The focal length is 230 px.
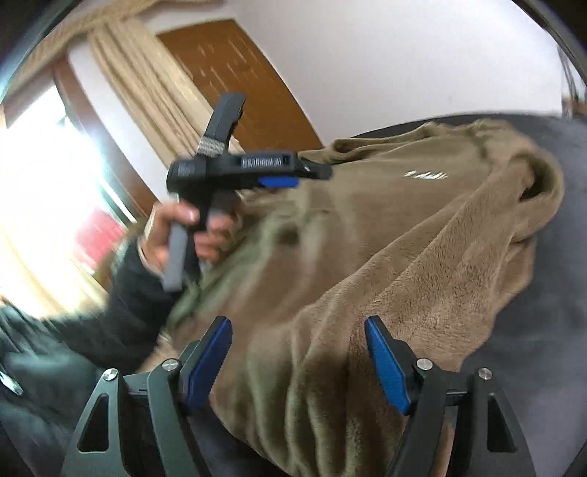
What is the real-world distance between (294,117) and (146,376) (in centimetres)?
207.6

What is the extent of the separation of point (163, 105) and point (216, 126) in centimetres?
115.7

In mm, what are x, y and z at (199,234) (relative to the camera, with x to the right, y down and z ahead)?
(-100, -21, 225)

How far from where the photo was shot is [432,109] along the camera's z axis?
3.563ft

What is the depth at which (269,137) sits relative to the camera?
1.571 meters

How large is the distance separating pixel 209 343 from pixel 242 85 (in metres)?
1.833

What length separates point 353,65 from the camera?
1.164 meters

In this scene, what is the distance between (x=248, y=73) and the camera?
1.337 m

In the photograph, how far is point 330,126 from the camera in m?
1.707

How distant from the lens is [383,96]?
1234mm

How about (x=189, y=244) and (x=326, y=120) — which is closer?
(x=189, y=244)

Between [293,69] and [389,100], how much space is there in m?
0.837

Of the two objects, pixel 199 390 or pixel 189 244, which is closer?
pixel 199 390

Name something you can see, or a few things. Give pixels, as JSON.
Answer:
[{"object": "bare dark bed cover", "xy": [550, 352]}]

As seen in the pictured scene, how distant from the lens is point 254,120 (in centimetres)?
144.9

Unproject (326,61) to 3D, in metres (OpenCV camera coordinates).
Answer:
(0.243, -1.451, 1.240)

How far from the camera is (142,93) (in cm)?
76.7

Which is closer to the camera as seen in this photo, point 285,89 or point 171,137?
point 171,137
